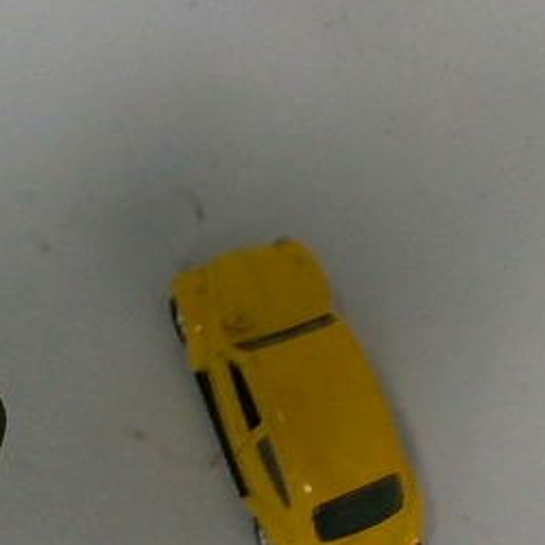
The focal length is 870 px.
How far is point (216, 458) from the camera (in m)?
0.251
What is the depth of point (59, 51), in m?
0.319
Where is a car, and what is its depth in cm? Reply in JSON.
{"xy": [301, 419], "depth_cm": 22.5}
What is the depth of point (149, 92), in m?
0.318
